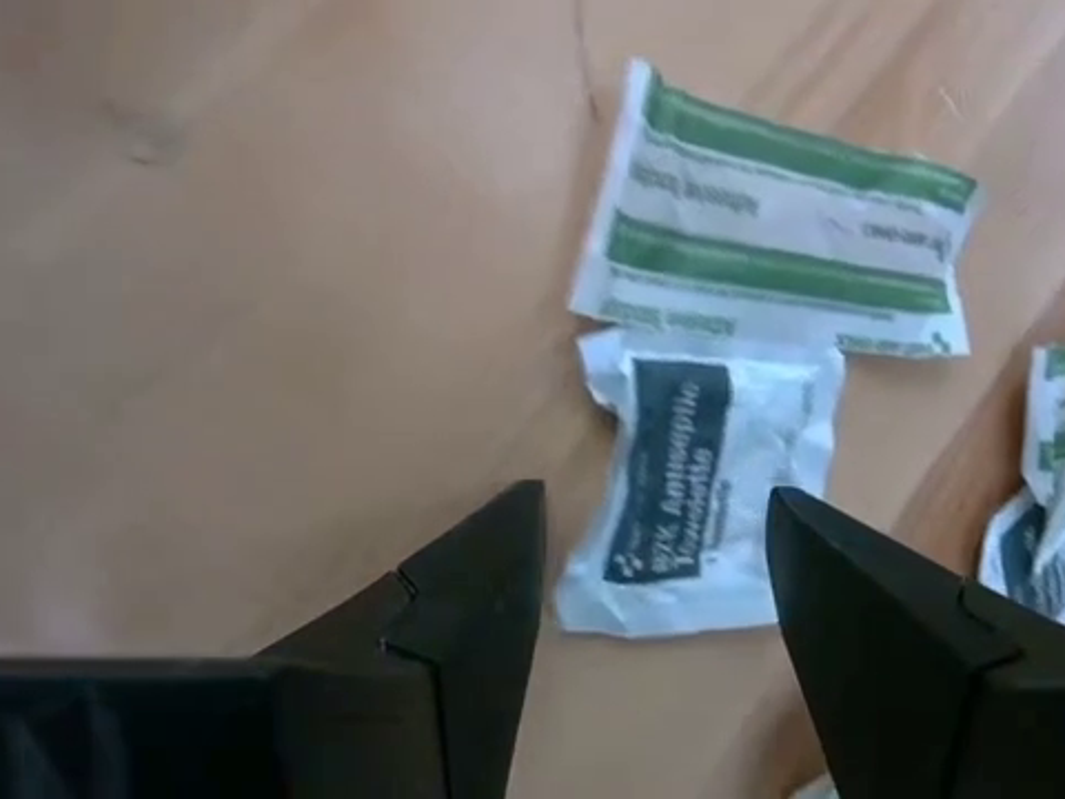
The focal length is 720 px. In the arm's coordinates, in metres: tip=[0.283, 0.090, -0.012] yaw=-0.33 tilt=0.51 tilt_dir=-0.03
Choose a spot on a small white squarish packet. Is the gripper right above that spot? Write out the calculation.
Small white squarish packet: at (722, 402)
Where the gripper would land: (663, 531)
Error right in the picture ≈ 0.001 m
Error up in the picture ≈ 0.022 m
Picture right, in the arm's axes = (cos(yaw), sin(yaw)) = (cos(-0.33), sin(-0.33)) = (0.946, -0.324)
Picture up, in the arm's axes = (-sin(yaw), cos(yaw)) = (0.324, 0.946)
Move = error right * picture right + error up * picture up = 0.001 * (0.946, -0.324) + 0.022 * (0.324, 0.946) = (0.008, 0.020) m
Goal = tip + move = (0.283, 0.090) + (0.008, 0.020) = (0.291, 0.110) m
Distance to move = sqrt(0.008^2 + 0.020^2) = 0.022 m
Lined up (within 0.02 m)? 0.022 >= 0.02, so no
